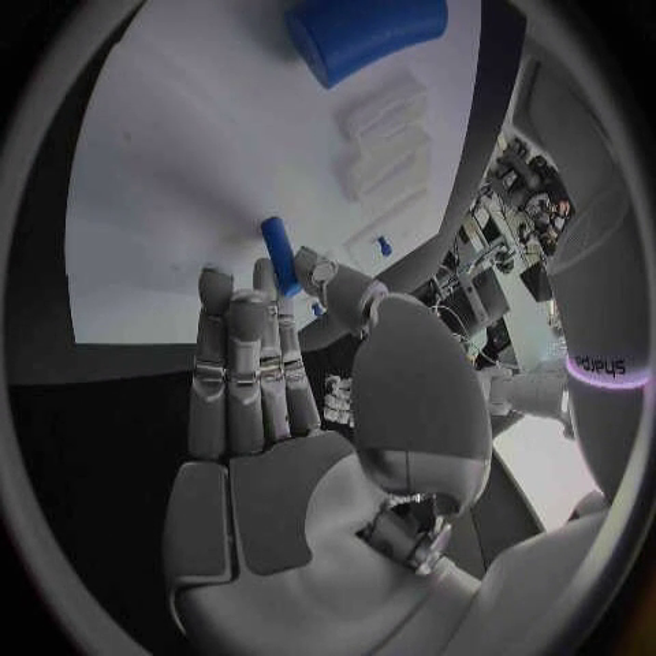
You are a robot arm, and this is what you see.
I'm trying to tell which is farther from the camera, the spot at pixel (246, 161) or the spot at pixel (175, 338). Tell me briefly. The spot at pixel (175, 338), I'd say.
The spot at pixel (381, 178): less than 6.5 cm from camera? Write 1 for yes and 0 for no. 0
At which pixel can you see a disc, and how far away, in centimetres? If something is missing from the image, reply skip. skip
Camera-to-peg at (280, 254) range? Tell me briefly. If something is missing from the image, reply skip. 11.1 cm, roughly.
